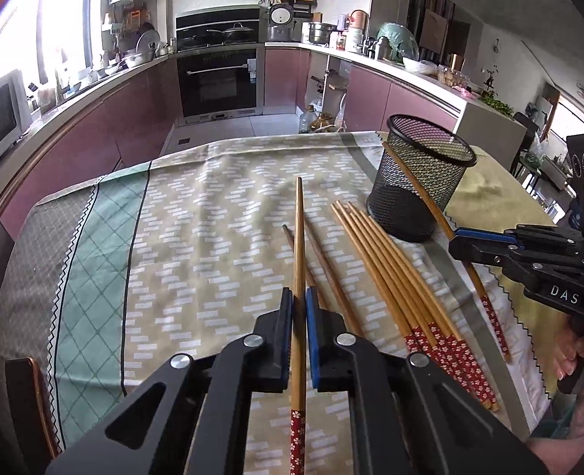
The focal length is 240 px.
(1) In terms of distance to the camera, which is greater: the point at <148, 105> or the point at <283, 187>?
Solution: Of the point at <148, 105> and the point at <283, 187>, the one farther from the camera is the point at <148, 105>.
(2) So how far away from us is the point at <441, 113> in this picture? Roughly is fine.
Solution: The z-distance from the camera to the point at <441, 113> is 621 mm.
(3) which one is more distant the point at <261, 180> or the point at <204, 95>
Solution: In terms of distance to the camera, between the point at <261, 180> and the point at <204, 95> the larger belongs to the point at <204, 95>.
(4) distance camera the point at <440, 263>
Roughly is fine.
Solution: Seen from the camera, the point at <440, 263> lies at a depth of 195 mm.
(5) what is distance between the point at <261, 180> and the point at <440, 263>
Roughly is fine.
Solution: The straight-line distance between the point at <261, 180> and the point at <440, 263> is 207 mm.
